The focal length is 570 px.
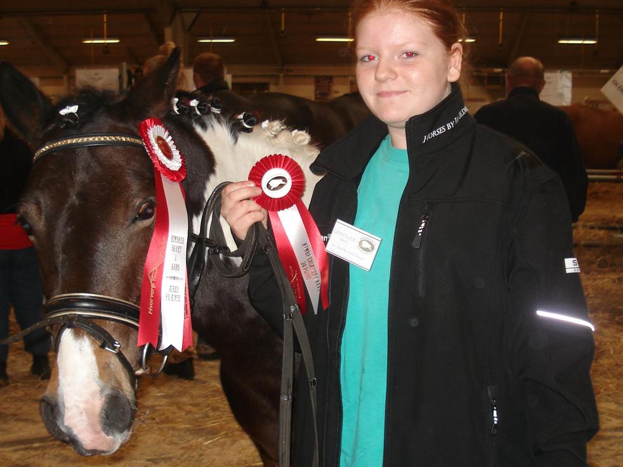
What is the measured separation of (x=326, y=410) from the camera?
1.48 meters

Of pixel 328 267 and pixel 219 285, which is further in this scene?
pixel 219 285

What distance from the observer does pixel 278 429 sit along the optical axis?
2.10m

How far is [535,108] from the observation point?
179 inches

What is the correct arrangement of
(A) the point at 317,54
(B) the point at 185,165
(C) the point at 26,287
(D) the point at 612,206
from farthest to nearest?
(A) the point at 317,54, (D) the point at 612,206, (C) the point at 26,287, (B) the point at 185,165

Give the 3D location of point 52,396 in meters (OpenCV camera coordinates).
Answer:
(-0.66, 0.41, 1.46)

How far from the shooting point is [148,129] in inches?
66.8

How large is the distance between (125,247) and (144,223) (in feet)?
0.31

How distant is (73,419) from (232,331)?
2.21ft

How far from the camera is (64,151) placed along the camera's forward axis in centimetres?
168

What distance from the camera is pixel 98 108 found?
183 cm

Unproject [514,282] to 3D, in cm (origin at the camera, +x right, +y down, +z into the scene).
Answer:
(46, 11, 130)

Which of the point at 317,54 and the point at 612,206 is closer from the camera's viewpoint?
the point at 612,206

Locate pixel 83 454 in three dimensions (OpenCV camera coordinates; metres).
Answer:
(-0.59, 0.58, 1.50)

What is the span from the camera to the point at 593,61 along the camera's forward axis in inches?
761

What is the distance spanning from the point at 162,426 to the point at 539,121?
3.67m

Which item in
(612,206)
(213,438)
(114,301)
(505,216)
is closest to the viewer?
(505,216)

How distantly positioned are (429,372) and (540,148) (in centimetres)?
358

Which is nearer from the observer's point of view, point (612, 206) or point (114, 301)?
point (114, 301)

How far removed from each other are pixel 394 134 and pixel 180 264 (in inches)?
28.2

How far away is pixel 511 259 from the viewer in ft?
4.29

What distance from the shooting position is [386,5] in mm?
1455

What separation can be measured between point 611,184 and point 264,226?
1582cm
